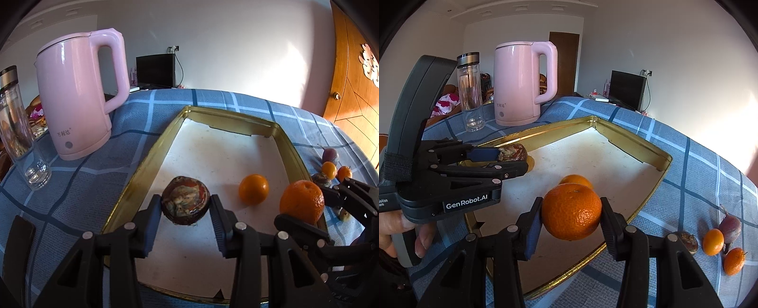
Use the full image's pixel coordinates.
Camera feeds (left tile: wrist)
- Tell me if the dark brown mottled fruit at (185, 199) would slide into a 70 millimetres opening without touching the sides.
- yes
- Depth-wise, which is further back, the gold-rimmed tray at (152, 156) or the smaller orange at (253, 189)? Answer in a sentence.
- I think the gold-rimmed tray.
